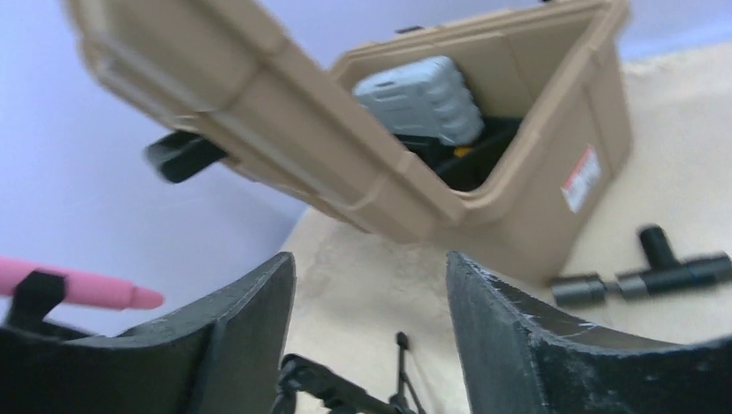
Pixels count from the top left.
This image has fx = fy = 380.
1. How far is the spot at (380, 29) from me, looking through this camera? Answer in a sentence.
From the viewpoint of this photo, the spot at (380, 29) is 69.4 centimeters away.
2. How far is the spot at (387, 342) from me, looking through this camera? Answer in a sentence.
From the viewpoint of this photo, the spot at (387, 342) is 45.6 centimeters away.
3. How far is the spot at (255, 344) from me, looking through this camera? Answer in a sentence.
From the viewpoint of this photo, the spot at (255, 344) is 10.0 centimeters away.
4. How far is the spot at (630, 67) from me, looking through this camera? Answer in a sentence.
From the viewpoint of this photo, the spot at (630, 67) is 48.6 centimeters away.
